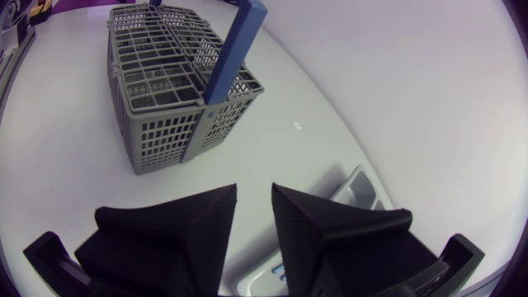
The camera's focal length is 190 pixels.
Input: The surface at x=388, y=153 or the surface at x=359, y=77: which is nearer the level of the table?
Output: The surface at x=388, y=153
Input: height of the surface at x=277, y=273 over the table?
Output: 0 mm
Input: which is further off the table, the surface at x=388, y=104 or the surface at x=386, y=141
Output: The surface at x=388, y=104
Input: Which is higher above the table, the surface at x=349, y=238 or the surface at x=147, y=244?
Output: The surface at x=349, y=238
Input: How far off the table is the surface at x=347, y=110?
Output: 33 mm
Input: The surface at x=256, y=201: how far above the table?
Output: 0 mm
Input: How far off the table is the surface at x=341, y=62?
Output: 128 mm
